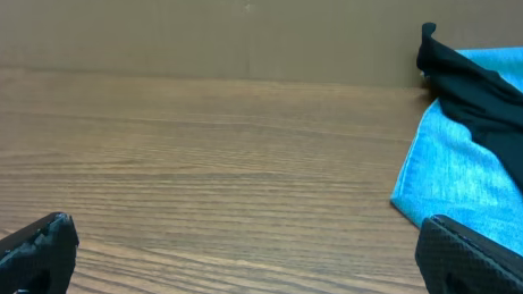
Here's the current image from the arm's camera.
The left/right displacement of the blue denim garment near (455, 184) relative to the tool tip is 8.4 in to the right.
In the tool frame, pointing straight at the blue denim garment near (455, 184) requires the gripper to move down.
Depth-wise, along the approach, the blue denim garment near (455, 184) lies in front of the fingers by 9.2 in.
